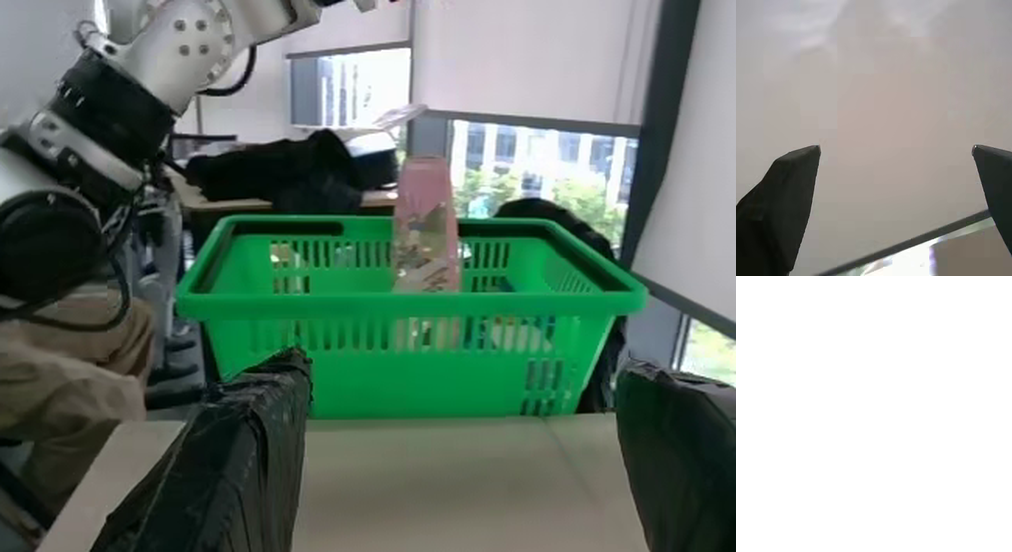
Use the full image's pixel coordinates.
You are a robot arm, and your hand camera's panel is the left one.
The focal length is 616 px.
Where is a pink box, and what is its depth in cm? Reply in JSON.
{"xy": [425, 228], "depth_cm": 62.2}
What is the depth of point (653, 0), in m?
1.034
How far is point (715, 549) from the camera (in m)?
0.069
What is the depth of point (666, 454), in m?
0.081
